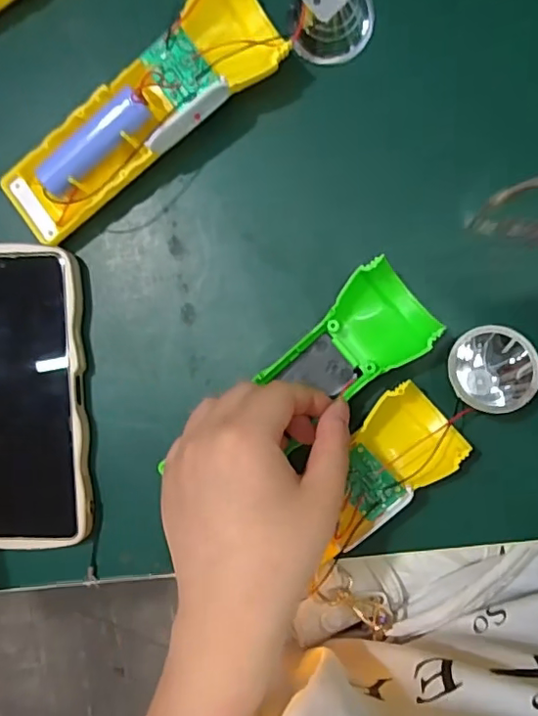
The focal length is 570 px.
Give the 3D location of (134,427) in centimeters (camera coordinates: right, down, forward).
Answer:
(-7.8, 4.1, 33.2)

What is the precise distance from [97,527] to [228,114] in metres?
0.242

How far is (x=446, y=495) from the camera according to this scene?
0.309 metres

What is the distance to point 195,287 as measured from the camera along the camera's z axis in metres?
0.329

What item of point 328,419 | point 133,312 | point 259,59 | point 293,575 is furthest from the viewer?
point 133,312

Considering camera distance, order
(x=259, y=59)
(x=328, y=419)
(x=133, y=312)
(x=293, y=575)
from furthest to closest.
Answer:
(x=133, y=312)
(x=259, y=59)
(x=328, y=419)
(x=293, y=575)

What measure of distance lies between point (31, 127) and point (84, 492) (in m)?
0.215

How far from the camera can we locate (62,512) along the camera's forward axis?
1.060 feet

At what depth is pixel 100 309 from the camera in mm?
337

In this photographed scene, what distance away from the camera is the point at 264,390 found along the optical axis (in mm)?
263

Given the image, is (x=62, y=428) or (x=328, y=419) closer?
(x=328, y=419)

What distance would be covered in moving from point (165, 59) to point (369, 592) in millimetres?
303

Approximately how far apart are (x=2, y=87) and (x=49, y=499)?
9.23 inches

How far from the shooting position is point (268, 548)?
227mm

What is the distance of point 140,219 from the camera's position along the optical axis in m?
0.334

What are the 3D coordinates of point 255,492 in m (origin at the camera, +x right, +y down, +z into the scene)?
(-0.005, 0.055, 0.228)

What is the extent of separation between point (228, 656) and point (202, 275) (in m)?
0.199

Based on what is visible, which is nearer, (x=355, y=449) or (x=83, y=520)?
(x=355, y=449)

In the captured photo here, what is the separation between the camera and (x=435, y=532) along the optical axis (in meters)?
0.309

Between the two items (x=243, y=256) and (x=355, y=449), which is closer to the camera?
(x=355, y=449)

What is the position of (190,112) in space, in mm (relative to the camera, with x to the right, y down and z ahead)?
(-39, -120, 304)

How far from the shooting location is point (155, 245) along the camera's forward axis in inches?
13.04

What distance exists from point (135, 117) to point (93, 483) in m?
0.197
